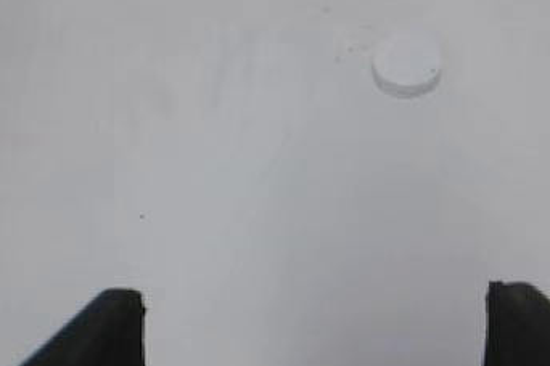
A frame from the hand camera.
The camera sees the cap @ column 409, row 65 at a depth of 451 millimeters.
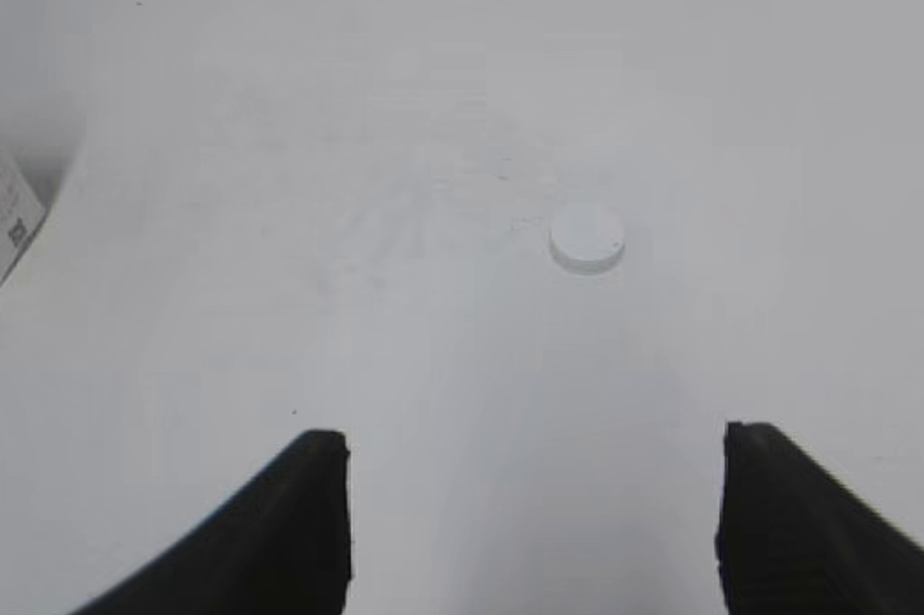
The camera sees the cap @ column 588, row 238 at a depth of 449 millimeters.
